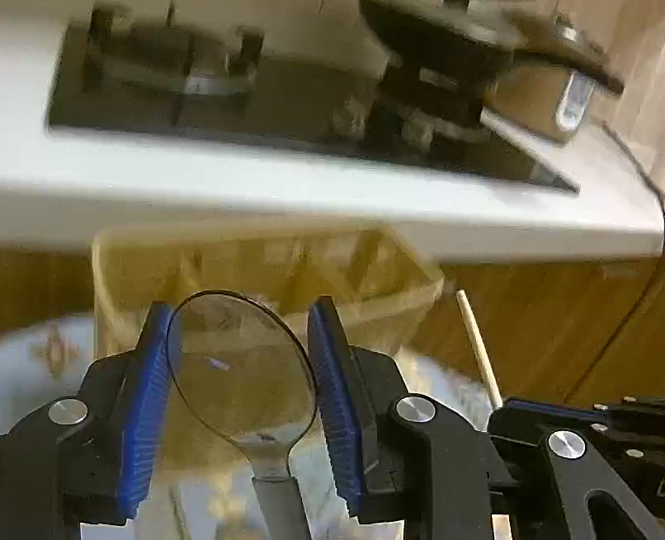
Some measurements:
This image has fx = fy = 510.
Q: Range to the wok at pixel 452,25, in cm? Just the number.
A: 61.2
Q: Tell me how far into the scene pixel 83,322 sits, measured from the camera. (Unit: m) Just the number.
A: 0.359
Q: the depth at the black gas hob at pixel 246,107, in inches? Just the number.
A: 20.8
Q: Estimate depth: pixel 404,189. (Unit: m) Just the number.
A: 0.495
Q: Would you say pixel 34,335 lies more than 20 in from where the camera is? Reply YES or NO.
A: NO.
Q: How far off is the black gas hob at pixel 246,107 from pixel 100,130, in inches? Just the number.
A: 7.6
